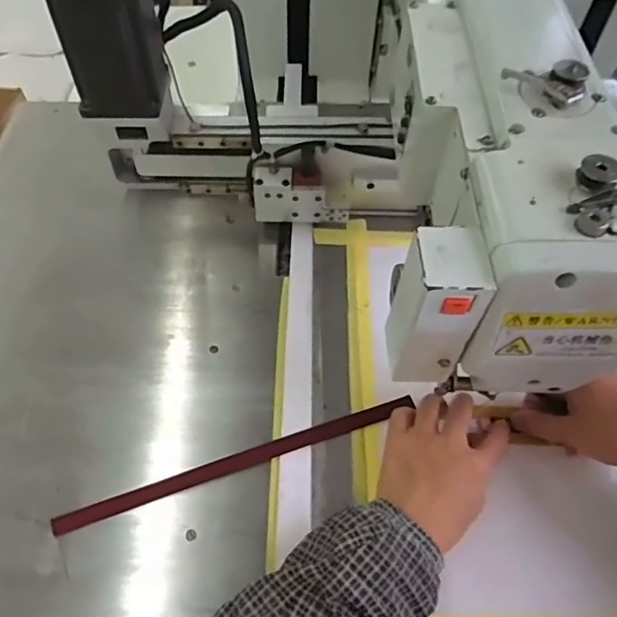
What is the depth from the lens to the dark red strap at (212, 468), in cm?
51.7
